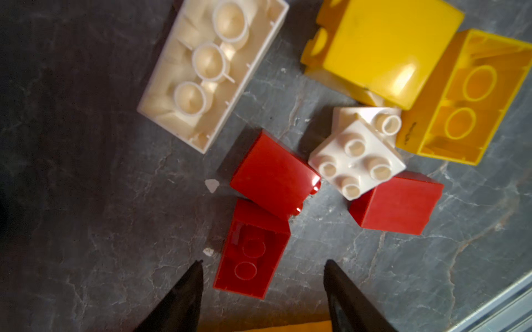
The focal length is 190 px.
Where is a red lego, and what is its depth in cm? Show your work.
Location: (259, 233)
Endpoints: (241, 294), (266, 211)
Size in the image = √((266 - 241)² + (294 - 211)²) = 87 px
Actual size ≈ 5.1 cm
Depth = focal length × actual size / size in the image = 190 × 5.1 / 87 = 11.1 cm
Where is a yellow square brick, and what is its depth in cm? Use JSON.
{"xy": [374, 52], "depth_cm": 6.6}
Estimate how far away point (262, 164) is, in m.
0.095
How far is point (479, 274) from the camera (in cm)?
14.3
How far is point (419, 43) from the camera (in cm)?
6.5
